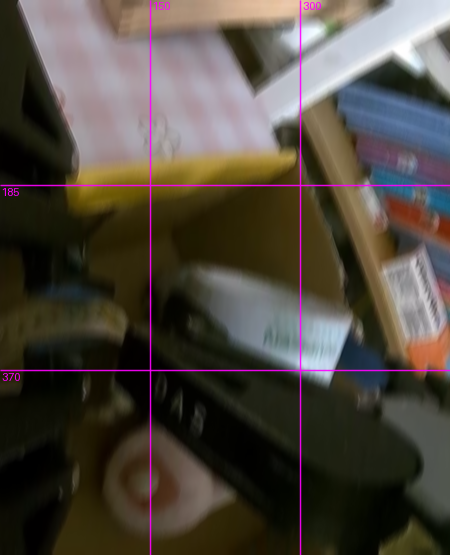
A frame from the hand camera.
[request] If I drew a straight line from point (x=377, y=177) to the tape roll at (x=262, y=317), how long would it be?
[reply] Around 35.5 centimeters.
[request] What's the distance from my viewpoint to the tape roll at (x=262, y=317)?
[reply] Around 16.3 centimeters.
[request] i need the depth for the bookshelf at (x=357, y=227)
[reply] Around 42.0 centimeters.
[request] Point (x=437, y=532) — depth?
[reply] Around 6.3 centimeters.
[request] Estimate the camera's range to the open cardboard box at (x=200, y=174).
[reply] Around 17.2 centimeters.
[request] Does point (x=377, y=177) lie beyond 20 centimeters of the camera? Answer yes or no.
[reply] Yes.
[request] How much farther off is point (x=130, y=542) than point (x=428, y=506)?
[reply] Around 13.4 centimeters.
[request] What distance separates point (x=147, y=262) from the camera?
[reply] Around 27.3 centimeters.
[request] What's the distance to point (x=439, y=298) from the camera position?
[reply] Around 42.8 centimeters.
